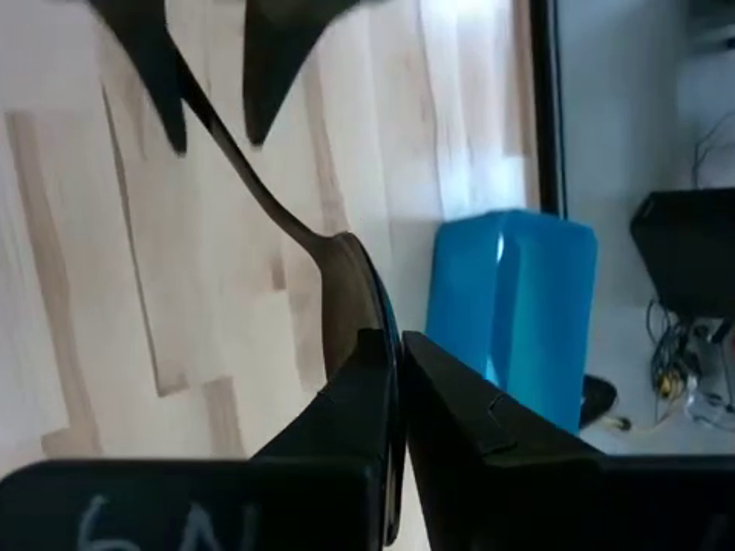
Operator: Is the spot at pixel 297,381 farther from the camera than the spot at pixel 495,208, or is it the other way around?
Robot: the spot at pixel 495,208
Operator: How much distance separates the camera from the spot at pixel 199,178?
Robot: 278mm
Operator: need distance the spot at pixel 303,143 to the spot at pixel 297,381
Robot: 154mm
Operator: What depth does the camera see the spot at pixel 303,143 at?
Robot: 316mm
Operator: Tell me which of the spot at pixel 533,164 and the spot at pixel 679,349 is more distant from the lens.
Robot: the spot at pixel 679,349
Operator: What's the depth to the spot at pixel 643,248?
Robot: 2319mm
